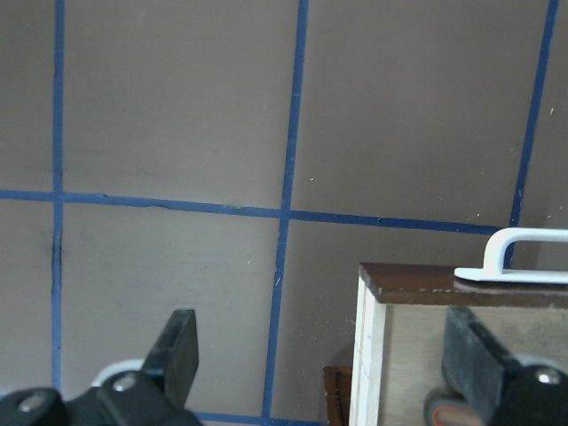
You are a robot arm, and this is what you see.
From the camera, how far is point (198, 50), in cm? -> 41.0 centimetres
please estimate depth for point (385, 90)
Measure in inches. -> 16.3 inches
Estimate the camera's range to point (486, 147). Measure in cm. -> 42.0 centimetres
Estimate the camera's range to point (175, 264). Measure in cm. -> 44.3 centimetres
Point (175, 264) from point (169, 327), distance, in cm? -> 32.5 centimetres
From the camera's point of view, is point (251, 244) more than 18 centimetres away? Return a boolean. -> True
